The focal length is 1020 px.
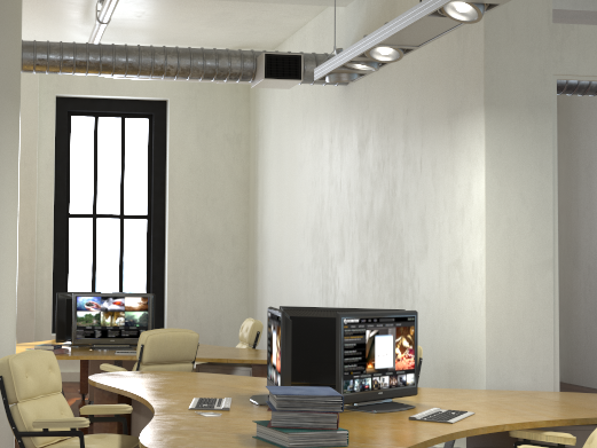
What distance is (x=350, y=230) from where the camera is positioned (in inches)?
414

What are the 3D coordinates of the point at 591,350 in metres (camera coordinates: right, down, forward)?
(4.00, 1.75, 14.95)

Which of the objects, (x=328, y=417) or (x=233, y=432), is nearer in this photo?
(x=328, y=417)

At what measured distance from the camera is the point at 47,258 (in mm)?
13569

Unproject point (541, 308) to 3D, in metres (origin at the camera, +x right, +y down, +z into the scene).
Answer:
(1.77, 0.63, 7.92)

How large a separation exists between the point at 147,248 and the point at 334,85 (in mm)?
4695

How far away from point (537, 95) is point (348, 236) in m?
3.05

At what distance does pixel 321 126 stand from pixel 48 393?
6.14 meters

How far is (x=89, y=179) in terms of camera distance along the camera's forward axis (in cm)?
2155

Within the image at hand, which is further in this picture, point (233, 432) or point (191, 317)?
point (191, 317)

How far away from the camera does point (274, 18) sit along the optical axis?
1180cm

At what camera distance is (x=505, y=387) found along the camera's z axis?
7.81 metres

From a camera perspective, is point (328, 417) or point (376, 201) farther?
point (376, 201)

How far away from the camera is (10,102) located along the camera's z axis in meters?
7.17

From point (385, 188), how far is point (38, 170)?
5865mm

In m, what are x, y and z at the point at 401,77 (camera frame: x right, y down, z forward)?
(0.90, -1.31, 9.35)

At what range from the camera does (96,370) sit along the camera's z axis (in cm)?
1108

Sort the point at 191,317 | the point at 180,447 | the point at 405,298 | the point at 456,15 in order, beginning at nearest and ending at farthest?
the point at 180,447
the point at 456,15
the point at 405,298
the point at 191,317

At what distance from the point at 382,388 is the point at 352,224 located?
15.1 ft

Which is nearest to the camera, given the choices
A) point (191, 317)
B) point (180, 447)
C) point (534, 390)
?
point (180, 447)

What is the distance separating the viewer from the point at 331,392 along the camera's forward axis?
15.3ft

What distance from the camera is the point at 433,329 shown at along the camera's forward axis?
28.2 ft

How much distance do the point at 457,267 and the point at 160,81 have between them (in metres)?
7.11
